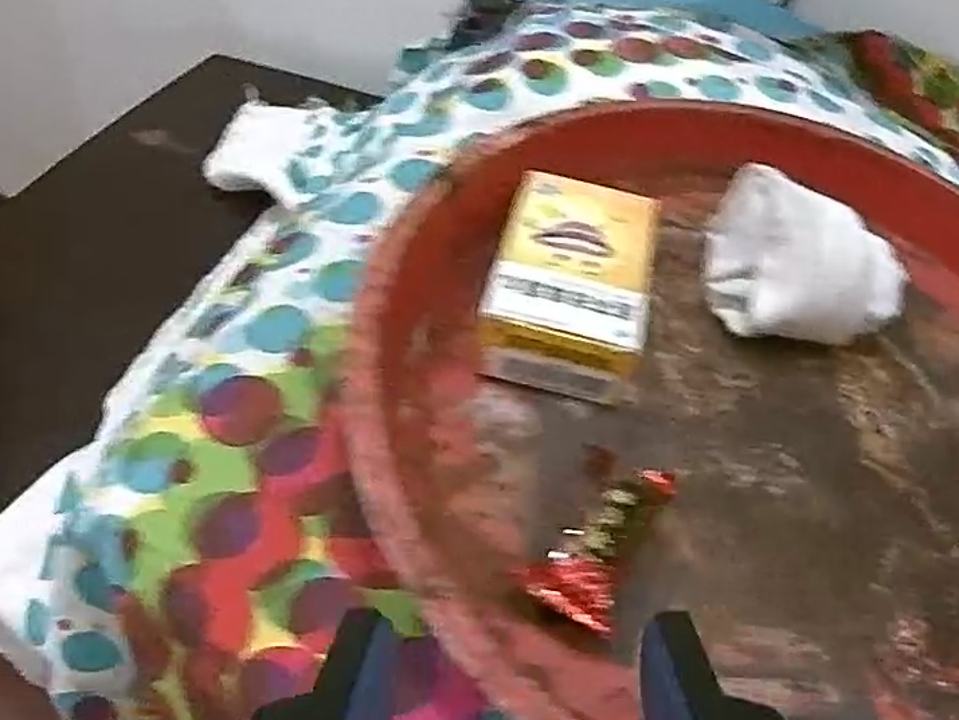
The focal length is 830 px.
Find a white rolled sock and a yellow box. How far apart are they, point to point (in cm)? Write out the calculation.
White rolled sock: pixel (799, 274), depth ≈ 28.8 cm
Yellow box: pixel (567, 284), depth ≈ 27.6 cm
Offset across the image ≈ 8.7 cm
Depth offset = 28.8 - 27.6 = 1.2 cm
Straight-line distance = √(offset across the image² + depth offset²) = √(8.7² + 1.2²) = 8.8 cm
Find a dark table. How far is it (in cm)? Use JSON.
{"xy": [47, 315], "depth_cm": 47.5}
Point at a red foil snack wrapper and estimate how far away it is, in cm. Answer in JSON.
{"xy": [598, 552], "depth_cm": 22.5}
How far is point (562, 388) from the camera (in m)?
0.280
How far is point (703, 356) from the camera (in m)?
0.305
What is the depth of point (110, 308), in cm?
48.4
